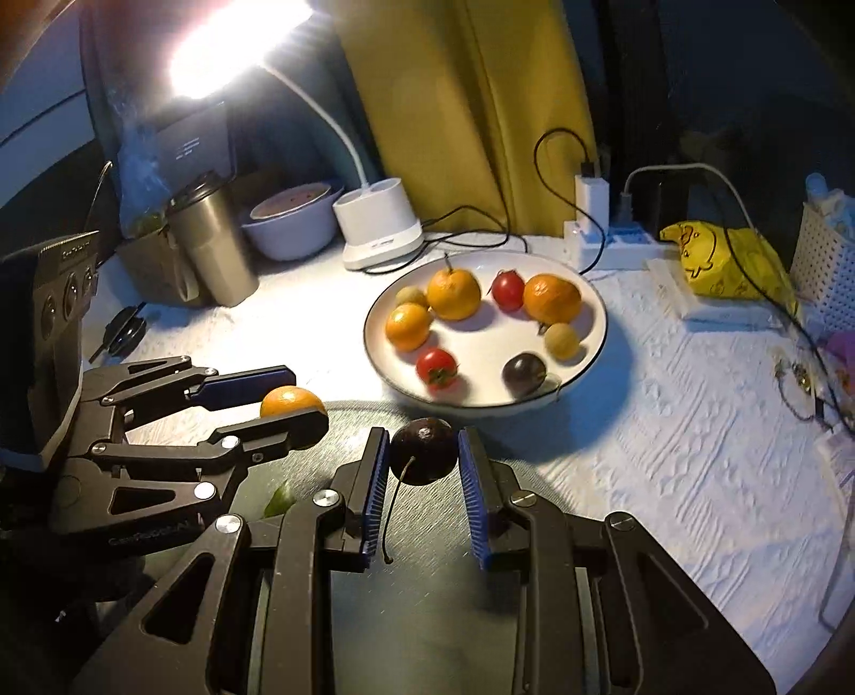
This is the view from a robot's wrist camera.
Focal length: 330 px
Is the orange at <407, 324> under 0.6 inches wide? No
What 3D move in camera directions (left/right, up/down, forward/back) takes the red tomato at <434, 368> to the position of the orange at <407, 324>? [inches] Left by 0.7 inches, up by 1.1 inches, forward by 1.3 inches
Measured from the camera's view, what's the offset of the red tomato at <434, 368> from the white plate at <482, 341> in left/right, up/down and forward/back? [inches] Left by 1.4 inches, down by 0.7 inches, back by 1.6 inches
Fingers open to 2 inches. Is the red tomato at <434, 368> narrow enough for them? Yes
